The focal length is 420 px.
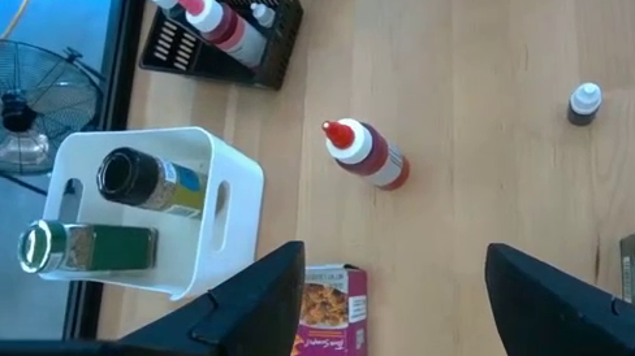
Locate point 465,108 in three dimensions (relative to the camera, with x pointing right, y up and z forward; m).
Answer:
(0.121, 0.057, 0.335)

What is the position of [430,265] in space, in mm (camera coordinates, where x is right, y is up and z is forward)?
(88, -69, 322)

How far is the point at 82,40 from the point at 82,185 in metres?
1.987

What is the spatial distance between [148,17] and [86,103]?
125.0cm

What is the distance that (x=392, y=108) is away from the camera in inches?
14.39

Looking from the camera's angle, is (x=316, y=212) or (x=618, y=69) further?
(x=316, y=212)

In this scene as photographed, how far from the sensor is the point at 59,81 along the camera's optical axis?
1.565m

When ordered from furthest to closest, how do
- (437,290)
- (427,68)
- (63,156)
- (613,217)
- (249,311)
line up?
1. (63,156)
2. (427,68)
3. (437,290)
4. (613,217)
5. (249,311)

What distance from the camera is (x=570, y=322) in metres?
0.066

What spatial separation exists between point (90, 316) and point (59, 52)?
2119mm

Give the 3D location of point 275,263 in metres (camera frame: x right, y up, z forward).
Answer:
(-0.009, -0.018, 0.090)

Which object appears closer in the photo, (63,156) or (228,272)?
(228,272)

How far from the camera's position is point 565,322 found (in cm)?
6.7

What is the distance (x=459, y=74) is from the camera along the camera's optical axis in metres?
0.343

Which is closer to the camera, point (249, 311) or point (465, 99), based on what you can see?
point (249, 311)

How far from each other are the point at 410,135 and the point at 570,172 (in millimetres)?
126

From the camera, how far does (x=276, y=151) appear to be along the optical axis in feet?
1.353

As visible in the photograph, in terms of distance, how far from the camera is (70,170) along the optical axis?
440 millimetres

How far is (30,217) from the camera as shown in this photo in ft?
6.598

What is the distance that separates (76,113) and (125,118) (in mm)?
1314

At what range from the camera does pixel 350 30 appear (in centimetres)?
40.2

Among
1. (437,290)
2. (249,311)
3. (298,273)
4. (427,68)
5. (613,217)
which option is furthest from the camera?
(427,68)

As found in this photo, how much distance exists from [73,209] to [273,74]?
0.244 metres
